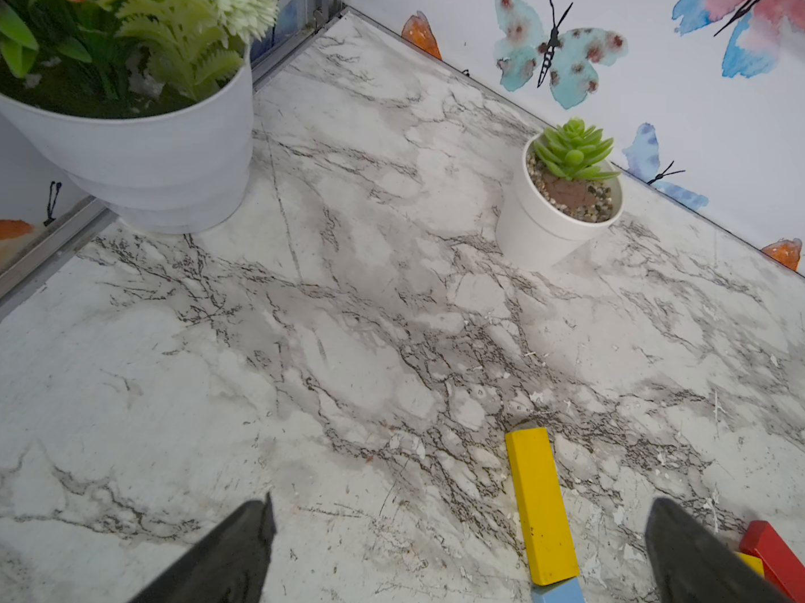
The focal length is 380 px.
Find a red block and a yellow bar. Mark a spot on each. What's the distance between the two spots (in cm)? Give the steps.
Red block: at (763, 543), depth ≈ 30.2 cm
Yellow bar: at (550, 548), depth ≈ 25.7 cm
Difference in the image plane ≈ 18.2 cm
Depth difference = 30.2 − 25.7 = 4.5 cm
Distance = √(difference in the image plane² + depth difference²) = √(18.2² + 4.5²) = 18.7 cm
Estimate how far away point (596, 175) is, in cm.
30.4
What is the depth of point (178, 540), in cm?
21.7
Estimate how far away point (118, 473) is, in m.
0.221
